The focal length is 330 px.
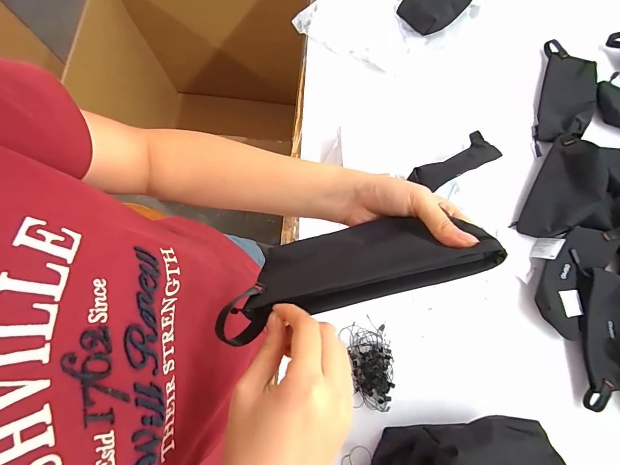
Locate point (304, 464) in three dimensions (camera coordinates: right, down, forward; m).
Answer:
(-0.003, 0.132, 0.187)

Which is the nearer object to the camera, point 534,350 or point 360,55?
point 534,350

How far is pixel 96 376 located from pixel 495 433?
460 mm

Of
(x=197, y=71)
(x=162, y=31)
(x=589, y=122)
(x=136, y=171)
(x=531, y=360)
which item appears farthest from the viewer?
(x=197, y=71)

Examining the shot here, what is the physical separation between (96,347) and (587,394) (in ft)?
2.231

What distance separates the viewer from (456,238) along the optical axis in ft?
0.817

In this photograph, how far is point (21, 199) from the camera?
0.582 feet

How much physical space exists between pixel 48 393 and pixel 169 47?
129.2 centimetres

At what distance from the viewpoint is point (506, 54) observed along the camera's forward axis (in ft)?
2.181

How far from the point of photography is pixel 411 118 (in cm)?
64.2

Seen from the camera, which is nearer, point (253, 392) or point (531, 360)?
point (253, 392)

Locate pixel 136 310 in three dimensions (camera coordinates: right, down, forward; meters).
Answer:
(-0.116, 0.052, 0.219)

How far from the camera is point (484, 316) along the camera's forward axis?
1.819ft

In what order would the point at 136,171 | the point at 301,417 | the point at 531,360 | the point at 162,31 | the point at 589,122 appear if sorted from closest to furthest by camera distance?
1. the point at 301,417
2. the point at 136,171
3. the point at 531,360
4. the point at 589,122
5. the point at 162,31

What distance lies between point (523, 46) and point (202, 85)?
1.121m

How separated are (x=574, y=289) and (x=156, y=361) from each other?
0.632m

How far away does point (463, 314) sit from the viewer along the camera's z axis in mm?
553

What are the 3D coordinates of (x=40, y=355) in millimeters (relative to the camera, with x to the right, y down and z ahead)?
(-141, 64, 172)

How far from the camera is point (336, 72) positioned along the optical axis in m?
0.675

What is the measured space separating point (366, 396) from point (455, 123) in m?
0.518

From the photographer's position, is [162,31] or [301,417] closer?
[301,417]

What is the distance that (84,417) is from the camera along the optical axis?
183 millimetres

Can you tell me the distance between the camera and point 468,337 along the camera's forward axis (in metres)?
0.544
